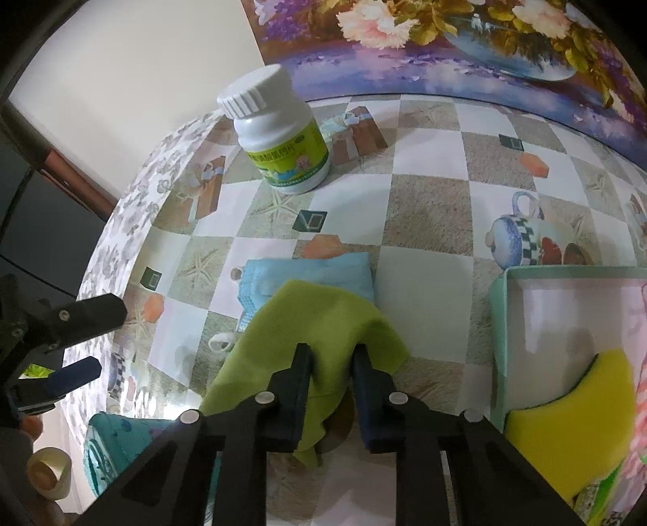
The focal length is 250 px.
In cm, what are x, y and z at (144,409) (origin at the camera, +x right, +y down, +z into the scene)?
(-17.7, 12.0, 17.0)

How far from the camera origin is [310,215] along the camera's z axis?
19.1 centimetres

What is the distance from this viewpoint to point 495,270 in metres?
0.13

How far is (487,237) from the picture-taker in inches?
5.56

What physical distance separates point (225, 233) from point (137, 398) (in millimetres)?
191

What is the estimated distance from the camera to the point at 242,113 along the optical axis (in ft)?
0.41

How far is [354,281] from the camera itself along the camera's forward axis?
0.15 m

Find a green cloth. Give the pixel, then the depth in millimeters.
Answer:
(323, 323), 124 millimeters

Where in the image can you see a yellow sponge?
(574, 421)

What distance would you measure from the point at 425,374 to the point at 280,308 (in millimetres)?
89

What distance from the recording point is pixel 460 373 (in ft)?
0.40

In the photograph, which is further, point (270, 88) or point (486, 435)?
point (270, 88)

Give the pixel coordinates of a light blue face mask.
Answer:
(307, 269)

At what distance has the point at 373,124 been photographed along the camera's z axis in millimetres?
214

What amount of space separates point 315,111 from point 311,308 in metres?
0.26

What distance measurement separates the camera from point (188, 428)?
59mm

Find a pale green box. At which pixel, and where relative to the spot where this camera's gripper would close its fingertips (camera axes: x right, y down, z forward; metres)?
(499, 323), offset (0.085, -0.017, -0.027)

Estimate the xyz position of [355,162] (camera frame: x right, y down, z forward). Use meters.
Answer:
(0.025, -0.107, 0.198)

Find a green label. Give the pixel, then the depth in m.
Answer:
[283,138], 0.146 m

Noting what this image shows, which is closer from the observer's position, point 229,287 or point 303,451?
point 303,451

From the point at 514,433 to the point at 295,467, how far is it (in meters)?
0.13
